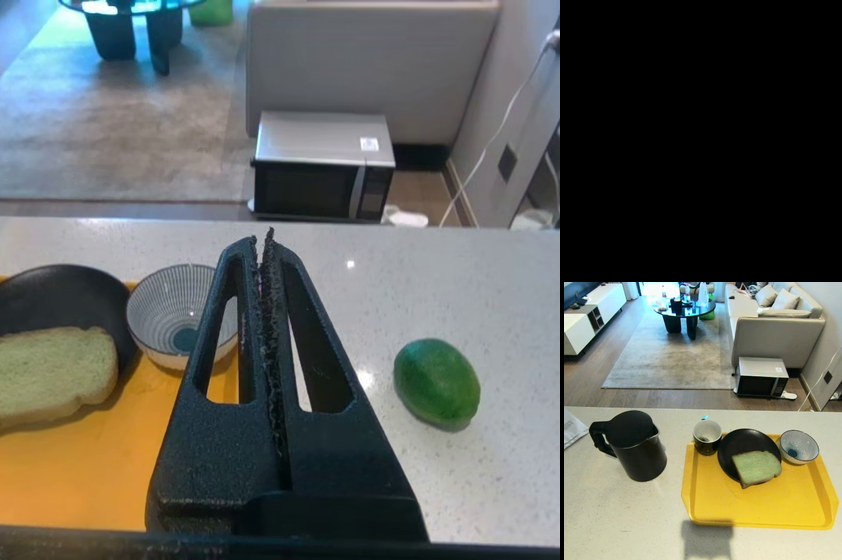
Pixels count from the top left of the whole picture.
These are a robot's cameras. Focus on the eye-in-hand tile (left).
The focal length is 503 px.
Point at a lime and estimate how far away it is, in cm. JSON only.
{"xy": [437, 383], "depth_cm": 42.2}
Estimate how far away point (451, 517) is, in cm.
39.7
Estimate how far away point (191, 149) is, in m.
2.354
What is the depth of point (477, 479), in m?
0.418
